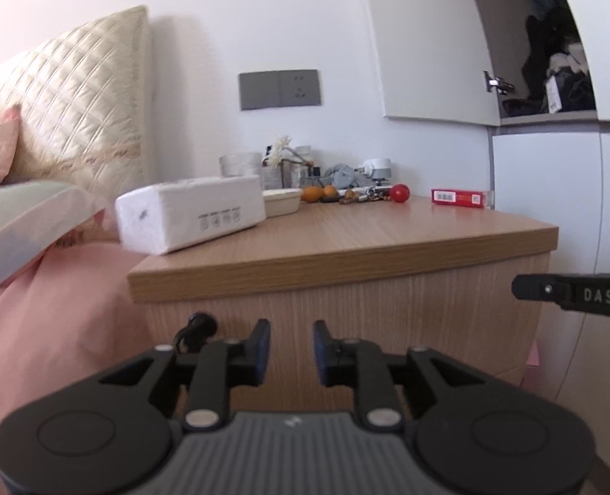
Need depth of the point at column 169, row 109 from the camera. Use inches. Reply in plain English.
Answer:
Looking through the camera, the point at column 169, row 109 is about 22.4 in away.
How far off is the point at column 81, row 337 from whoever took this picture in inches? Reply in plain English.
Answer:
Judging by eye, the point at column 81, row 337 is 8.7 in from the camera.
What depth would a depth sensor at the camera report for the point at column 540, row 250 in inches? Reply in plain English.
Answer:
The scene depth at the point at column 540, row 250 is 9.6 in.
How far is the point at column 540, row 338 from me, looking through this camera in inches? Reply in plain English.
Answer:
The image puts the point at column 540, row 338 at a depth of 22.6 in.
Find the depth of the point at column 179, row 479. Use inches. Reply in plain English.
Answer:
Looking through the camera, the point at column 179, row 479 is about 1.5 in away.
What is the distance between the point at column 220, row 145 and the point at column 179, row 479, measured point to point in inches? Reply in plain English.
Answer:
The actual distance between the point at column 220, row 145 and the point at column 179, row 479 is close to 25.3 in.
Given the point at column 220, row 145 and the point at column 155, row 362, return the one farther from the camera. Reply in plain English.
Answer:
For the point at column 220, row 145 versus the point at column 155, row 362, the deeper object is the point at column 220, row 145.
